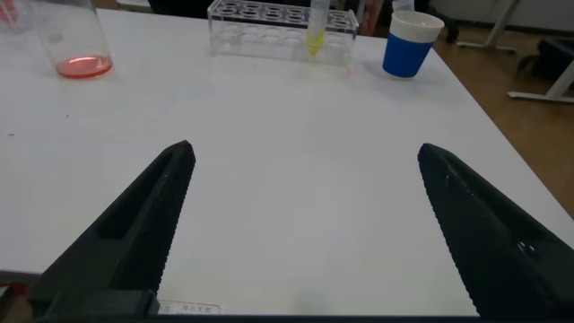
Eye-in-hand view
(1) What's the range from the camera to point (x=189, y=292)?
Solution: Approximately 21.4 cm.
(2) In terms of distance from the camera, does point (x=33, y=275) exceed point (x=67, y=22)? Return a boolean.
Solution: False
(3) i need the depth for point (x=369, y=79)
Solution: Estimated at 48.4 cm.
(4) Distance of point (x=67, y=22) relative to point (x=368, y=116)?
Solution: Around 40.7 cm.
(5) What's the camera depth reading for point (x=368, y=116)?
Solution: Roughly 40.4 cm.
(6) What's the depth to point (x=23, y=150)?
Solution: Its depth is about 30.2 cm.
(7) Check: point (x=171, y=256) nearer than 30 cm to camera? Return a boolean.
Solution: True
